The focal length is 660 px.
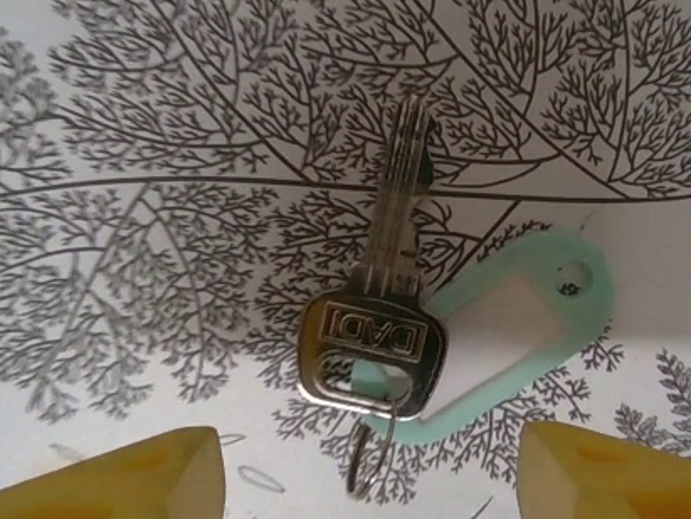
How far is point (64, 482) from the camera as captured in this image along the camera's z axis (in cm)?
7.6

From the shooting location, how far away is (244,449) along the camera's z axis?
12.1cm

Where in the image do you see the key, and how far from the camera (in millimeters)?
(385, 289), 111 millimeters

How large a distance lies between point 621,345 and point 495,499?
36mm

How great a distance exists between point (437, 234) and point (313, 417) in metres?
0.040

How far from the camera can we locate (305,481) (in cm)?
12.2

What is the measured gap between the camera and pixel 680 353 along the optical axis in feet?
0.373

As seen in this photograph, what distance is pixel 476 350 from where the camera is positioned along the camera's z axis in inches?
4.49

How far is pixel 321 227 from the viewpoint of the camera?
0.111m

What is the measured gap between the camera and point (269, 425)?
12.0 cm

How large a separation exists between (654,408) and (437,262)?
47mm

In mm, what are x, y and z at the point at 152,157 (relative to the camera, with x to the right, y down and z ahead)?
(-32, -17, 109)

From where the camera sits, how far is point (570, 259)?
110 mm

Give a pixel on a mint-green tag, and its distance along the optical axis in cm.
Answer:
(506, 336), 11.4 cm

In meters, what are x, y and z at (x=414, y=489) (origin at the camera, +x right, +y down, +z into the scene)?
(0.013, 0.041, 0.122)

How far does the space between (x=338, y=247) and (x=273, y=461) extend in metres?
0.041
